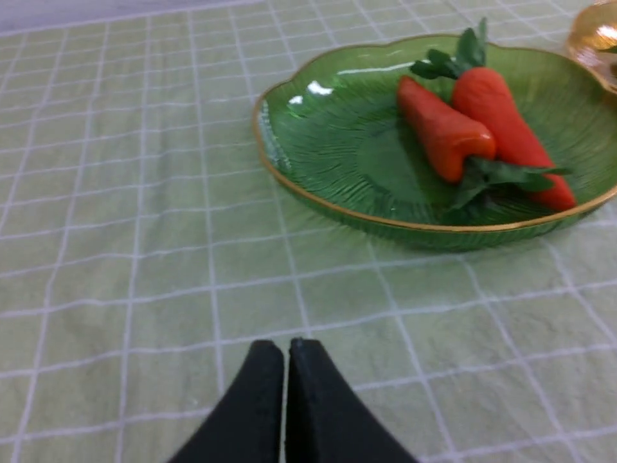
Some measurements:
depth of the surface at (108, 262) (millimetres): 346
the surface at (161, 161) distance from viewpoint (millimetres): 431
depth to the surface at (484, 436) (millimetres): 253
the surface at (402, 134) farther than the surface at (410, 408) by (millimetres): 180
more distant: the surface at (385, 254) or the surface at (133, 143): surface at (133, 143)
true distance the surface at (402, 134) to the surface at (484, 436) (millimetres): 251
